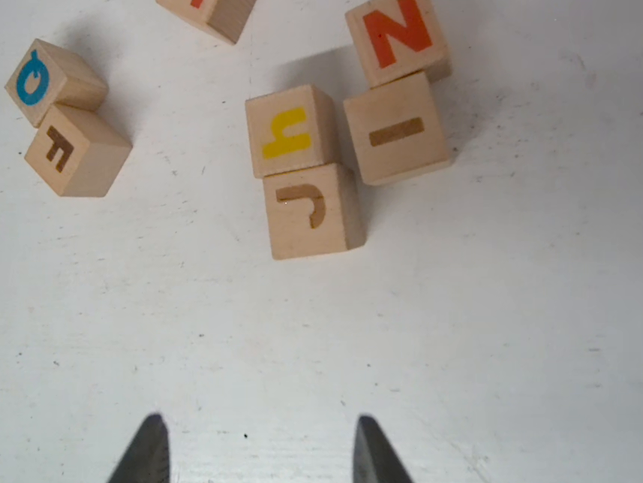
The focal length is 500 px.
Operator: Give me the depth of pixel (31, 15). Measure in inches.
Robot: 10.0 inches
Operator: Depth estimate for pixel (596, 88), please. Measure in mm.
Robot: 185 millimeters
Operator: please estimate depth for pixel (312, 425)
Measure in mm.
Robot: 220 millimeters
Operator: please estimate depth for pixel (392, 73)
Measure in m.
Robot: 0.174 meters
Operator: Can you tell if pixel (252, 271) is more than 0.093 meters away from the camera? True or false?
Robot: true
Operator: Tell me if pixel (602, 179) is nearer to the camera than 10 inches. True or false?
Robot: true
